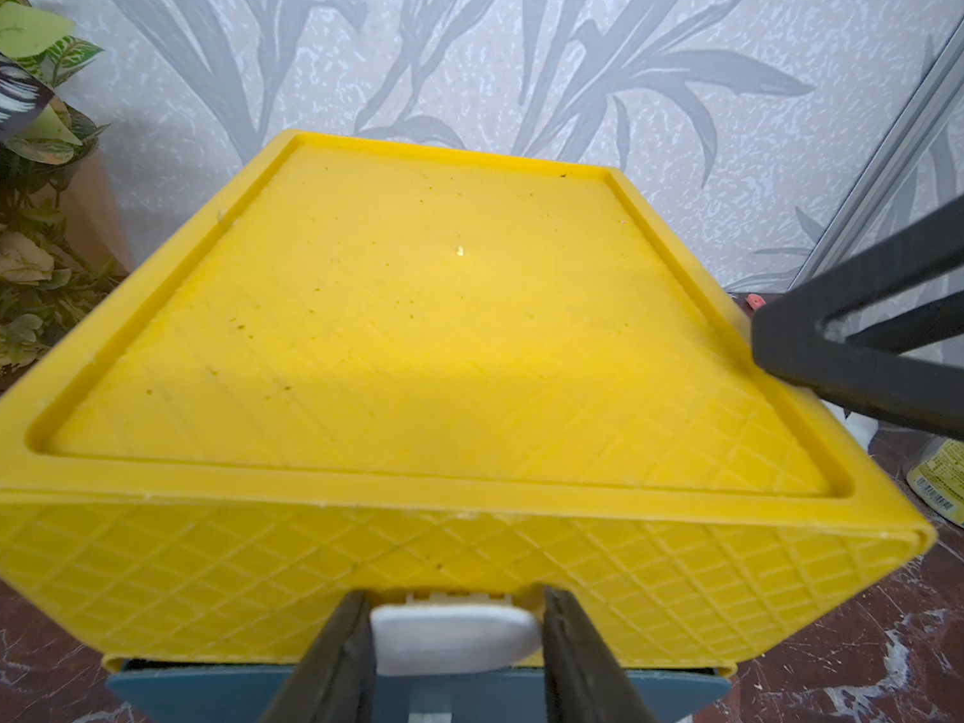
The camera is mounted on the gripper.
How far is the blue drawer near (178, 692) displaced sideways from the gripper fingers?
left by 3.1 inches

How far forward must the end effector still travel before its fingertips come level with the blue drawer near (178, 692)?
about 0.3 inches

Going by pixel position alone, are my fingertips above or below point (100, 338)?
below

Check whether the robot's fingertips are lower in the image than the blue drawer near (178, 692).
no

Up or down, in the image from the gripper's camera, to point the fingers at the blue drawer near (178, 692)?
down

